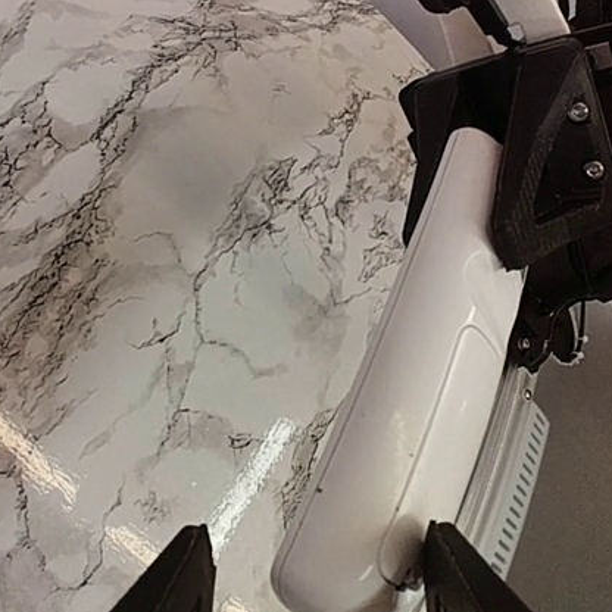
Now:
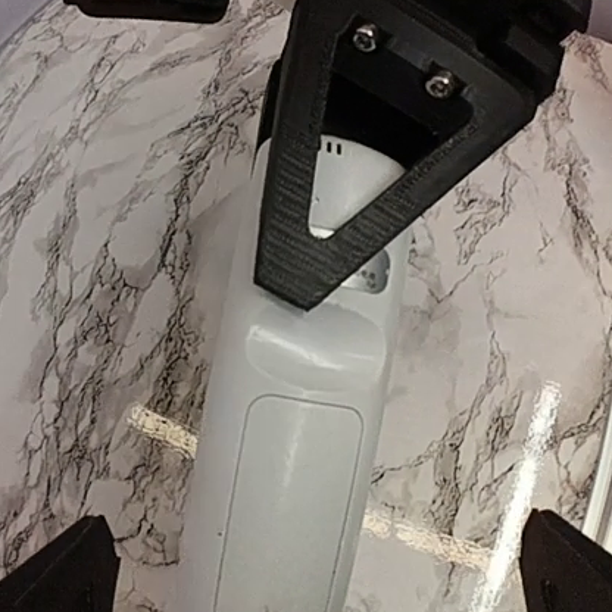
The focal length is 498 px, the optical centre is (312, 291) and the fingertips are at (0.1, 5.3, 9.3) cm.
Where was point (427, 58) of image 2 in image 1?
[600, 148]
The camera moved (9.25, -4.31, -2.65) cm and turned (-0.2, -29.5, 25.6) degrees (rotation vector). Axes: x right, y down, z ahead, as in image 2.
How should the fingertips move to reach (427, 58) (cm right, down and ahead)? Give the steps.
Same point in image 1: (600, 148)
Lens distortion: too large to triangulate
Estimated depth ≈ 10.5 cm
Right of the camera ≈ 2.7 cm
Down from the camera ≈ -5.4 cm
From the fingertips = (right, down, depth) - fingertips = (2.7, -5.4, 10.5) - (0.1, 5.3, 9.3) = (2.6, -10.7, 1.2) cm
Is that point where the fingertips would close? no
